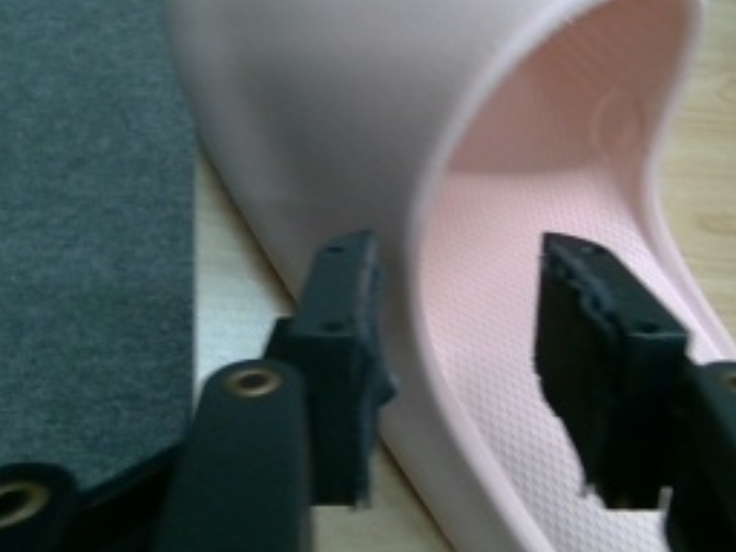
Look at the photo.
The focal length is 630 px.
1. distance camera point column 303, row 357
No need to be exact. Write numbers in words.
Eight centimetres.
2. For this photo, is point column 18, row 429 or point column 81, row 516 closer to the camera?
Point column 81, row 516.
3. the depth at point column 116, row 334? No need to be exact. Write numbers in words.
Seventy-nine centimetres.
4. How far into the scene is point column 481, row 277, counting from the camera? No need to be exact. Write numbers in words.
Eighteen centimetres.
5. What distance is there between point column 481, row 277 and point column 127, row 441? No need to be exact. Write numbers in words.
Sixty-eight centimetres.
